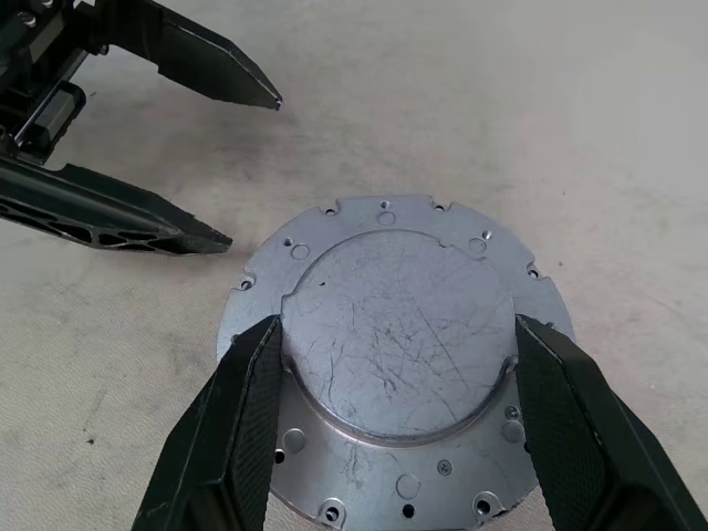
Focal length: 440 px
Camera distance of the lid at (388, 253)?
about 0.112 m
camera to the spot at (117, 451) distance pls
about 0.127 m
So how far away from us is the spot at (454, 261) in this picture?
about 0.110 m
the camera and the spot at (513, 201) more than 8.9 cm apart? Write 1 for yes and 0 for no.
1
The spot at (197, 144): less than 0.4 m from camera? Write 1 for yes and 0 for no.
1
